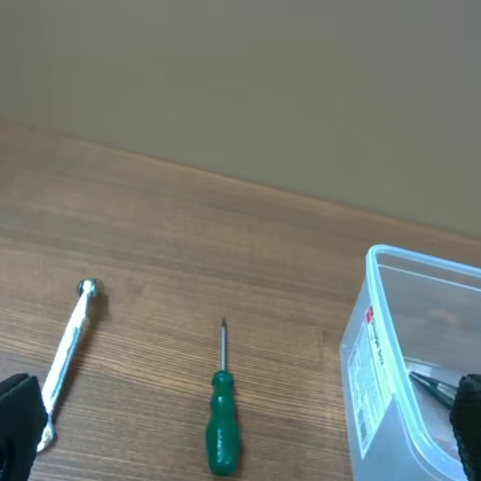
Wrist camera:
From the camera, how far is the silver wrench, in mm?
334 mm

How far forward must the end effector still travel before its fingertips come level with the thin metal shaft located at (222, 340), in mm?
204 mm

Would the gripper still be short of the screwdriver after advancing 70 mm in the direction it points?
Yes

To have my jaws aim straight at the screwdriver, which way in my camera view: up or down?
Down

To center the gripper on the screwdriver, go left or right?
Left

Left or right of the claw is the thin metal shaft located at (222, 340)?
Left

